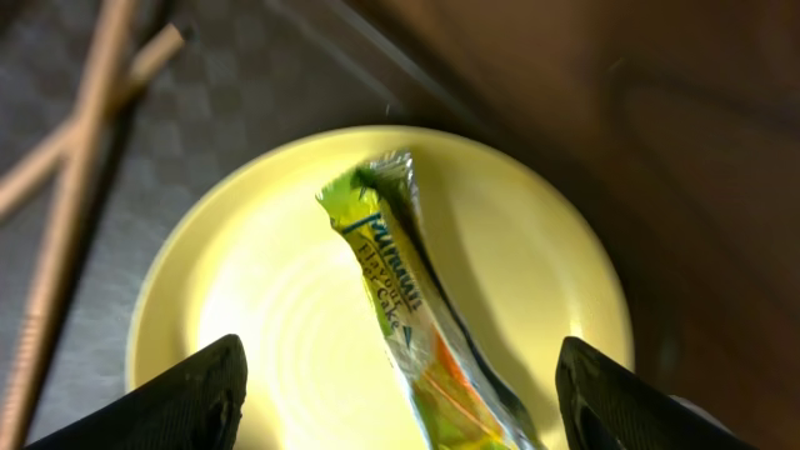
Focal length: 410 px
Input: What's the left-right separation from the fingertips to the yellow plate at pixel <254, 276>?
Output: left 2.2 inches
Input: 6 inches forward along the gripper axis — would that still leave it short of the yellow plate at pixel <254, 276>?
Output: no
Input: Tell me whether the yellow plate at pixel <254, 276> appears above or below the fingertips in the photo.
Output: above
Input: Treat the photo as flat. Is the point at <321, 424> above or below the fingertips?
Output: below
